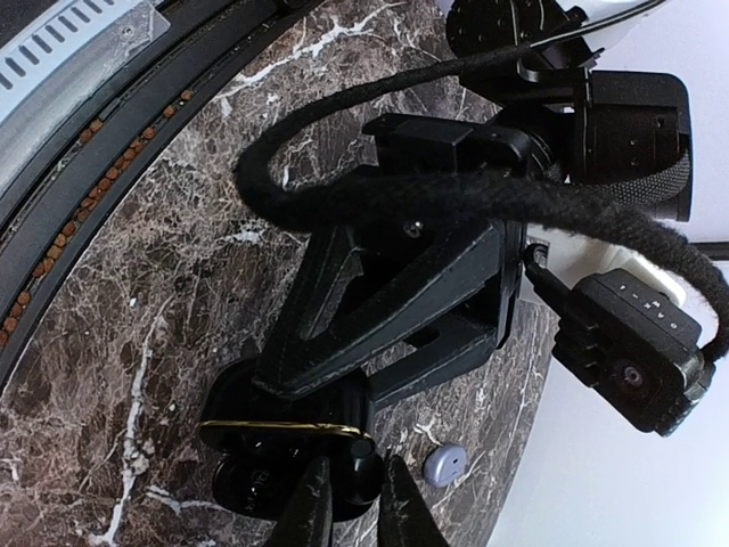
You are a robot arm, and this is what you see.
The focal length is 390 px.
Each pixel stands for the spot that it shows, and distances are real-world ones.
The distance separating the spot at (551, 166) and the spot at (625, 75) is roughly 6.2 centimeters.
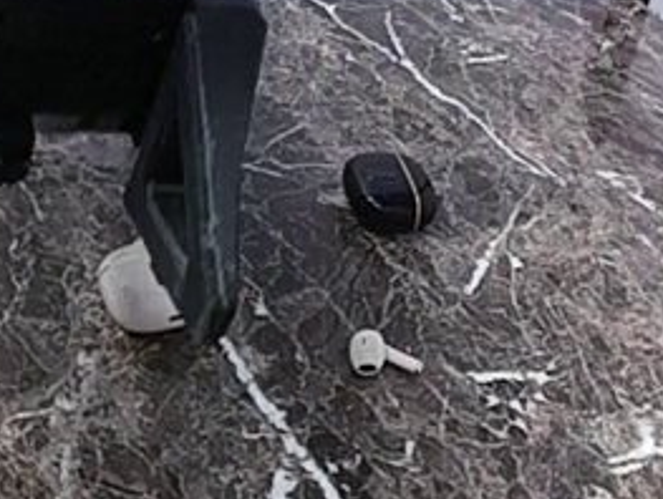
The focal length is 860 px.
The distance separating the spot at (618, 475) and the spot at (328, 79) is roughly 32.3 centimeters.
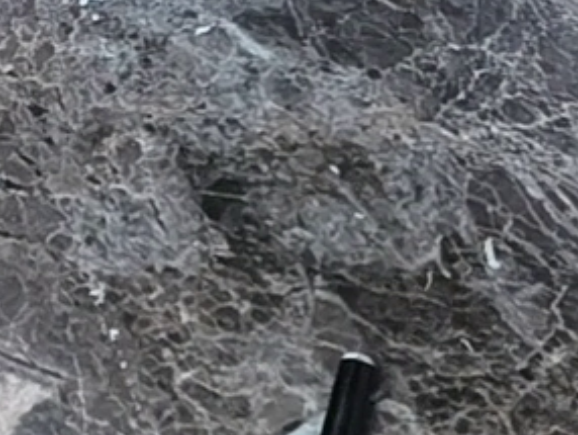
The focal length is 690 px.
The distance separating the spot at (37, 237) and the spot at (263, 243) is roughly 4.5 centimeters.
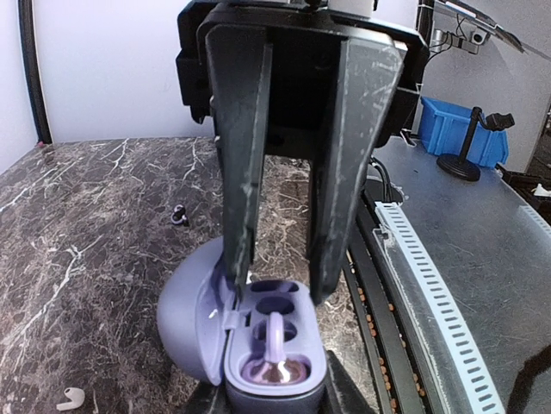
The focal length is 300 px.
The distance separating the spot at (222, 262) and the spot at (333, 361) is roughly 4.7 centimeters.
